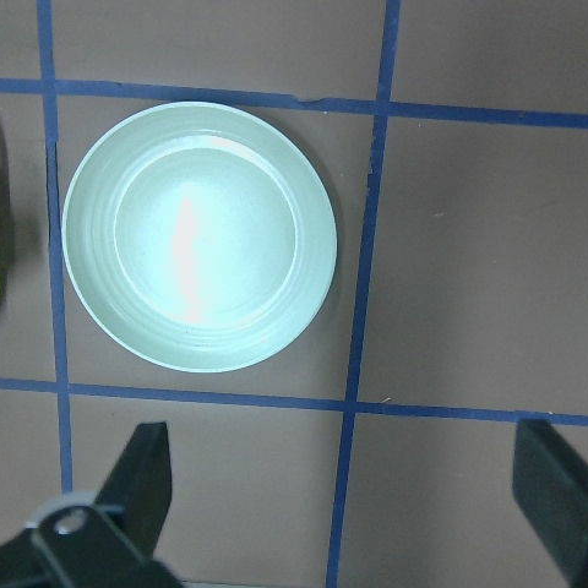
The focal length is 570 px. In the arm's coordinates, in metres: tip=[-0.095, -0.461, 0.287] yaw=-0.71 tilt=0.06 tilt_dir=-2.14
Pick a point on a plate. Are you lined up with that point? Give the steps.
Plate: pixel (199, 232)
Going straight down, the gripper lands at: (320, 249)
Offset right in the image ≈ -0.090 m
Offset up in the image ≈ 0.013 m
Image right, in the arm's axes = (cos(yaw), sin(yaw)) = (cos(-0.71), sin(-0.71)) = (0.758, -0.652)
Image up, in the arm's axes = (-sin(yaw), cos(yaw)) = (0.652, 0.758)
Move = offset right × image right + offset up × image up = -0.090 × (0.758, -0.652) + 0.013 × (0.652, 0.758) = (-0.060, 0.069) m
Goal = tip + move = (-0.095, -0.461) + (-0.060, 0.069) = (-0.155, -0.392) m
Distance to move = √((-0.060)² + 0.069²) = 0.091 m
Lined up (within 0.02 m)? 0.091 ≥ 0.02, so no
